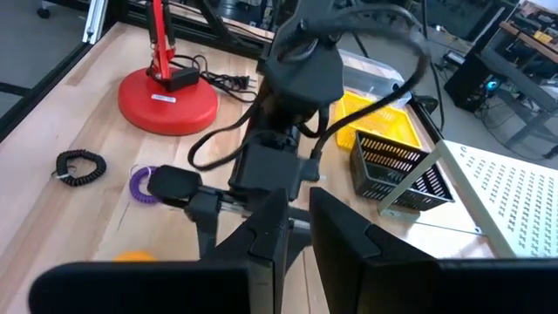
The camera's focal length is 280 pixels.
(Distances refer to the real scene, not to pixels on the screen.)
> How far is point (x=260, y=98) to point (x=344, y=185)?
roughly 10.6 in
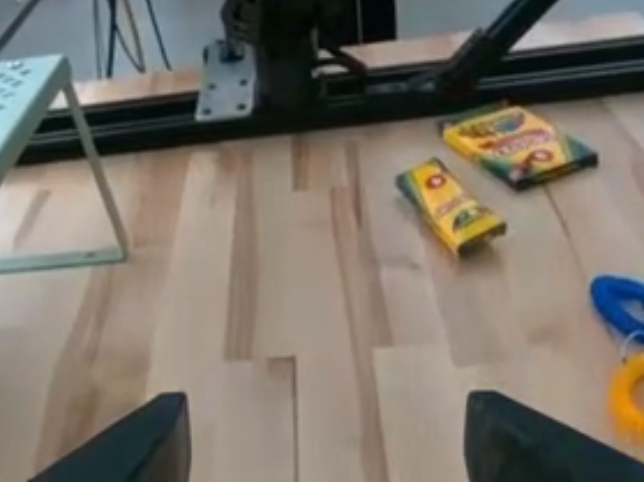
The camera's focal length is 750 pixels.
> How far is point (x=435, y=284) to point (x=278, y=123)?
roughly 9.9 in
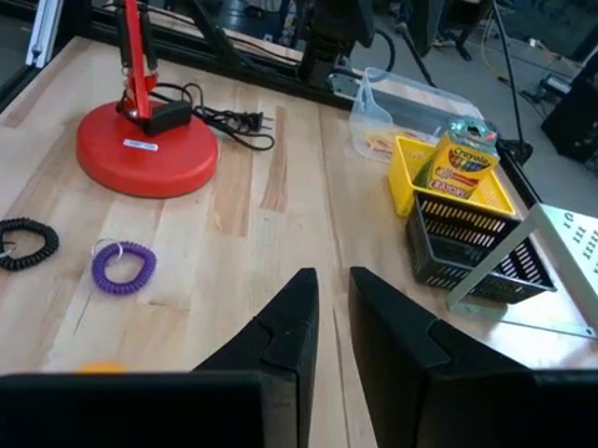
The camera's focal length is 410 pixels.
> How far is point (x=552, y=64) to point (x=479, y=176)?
roughly 208.8 in
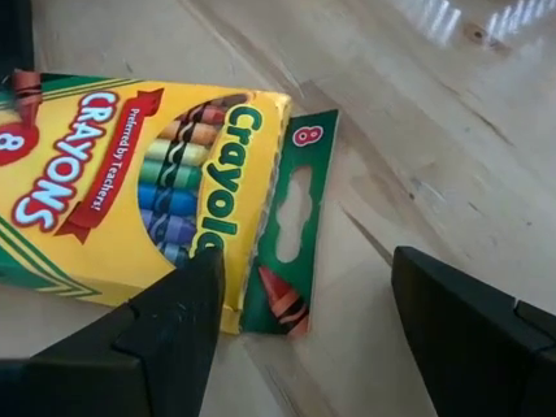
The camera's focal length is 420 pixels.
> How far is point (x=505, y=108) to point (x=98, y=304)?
roughly 5.4 in
